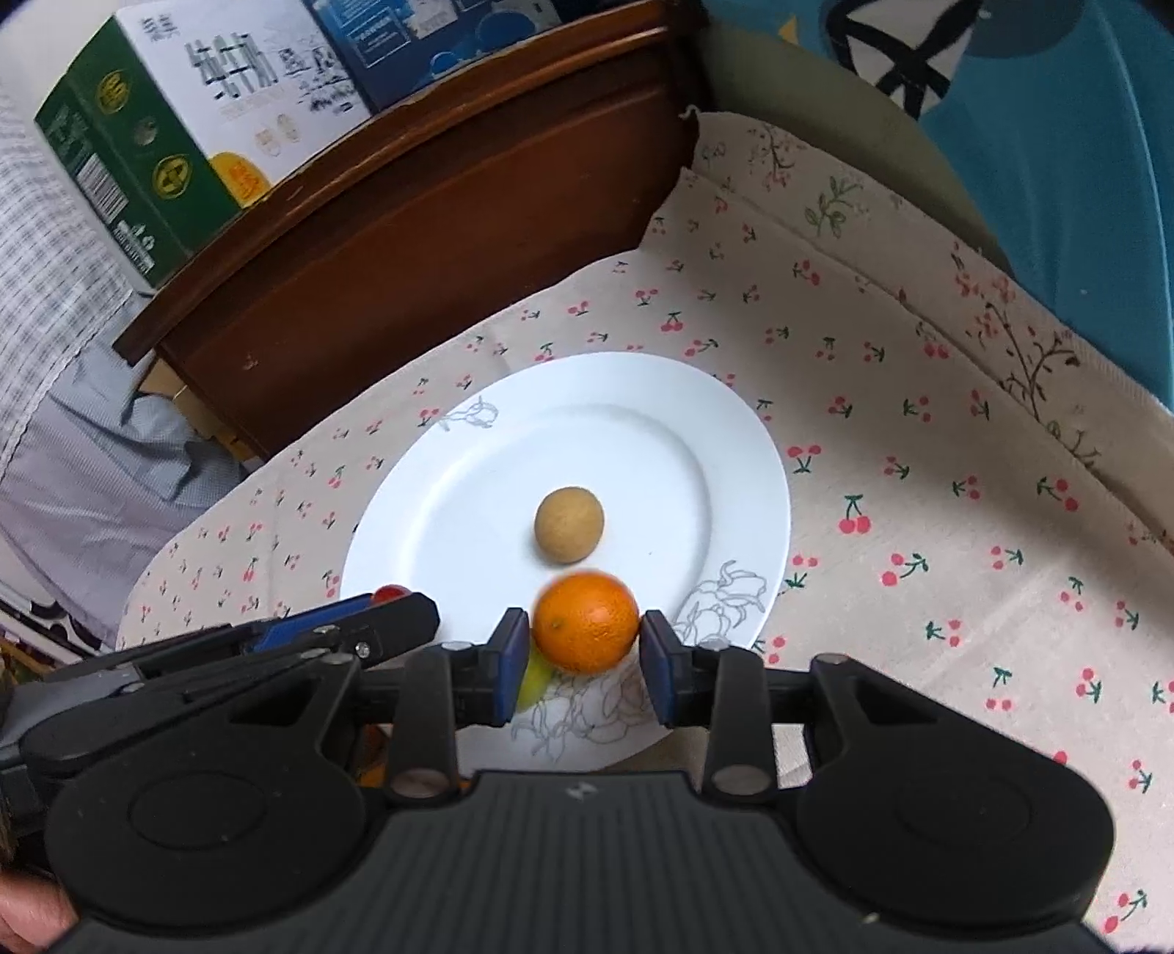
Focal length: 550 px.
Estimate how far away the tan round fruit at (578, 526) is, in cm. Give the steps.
Physical size ≈ 2.8 cm
Opposite edges: (533, 526), (604, 526)
Size in pixels = 604 - 533 = 71 px
Depth = focal length · physical size / size in pixels = 550 · 2.8 / 71 = 21.7 cm
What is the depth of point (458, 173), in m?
0.301
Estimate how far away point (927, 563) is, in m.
0.163
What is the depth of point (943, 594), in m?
0.153
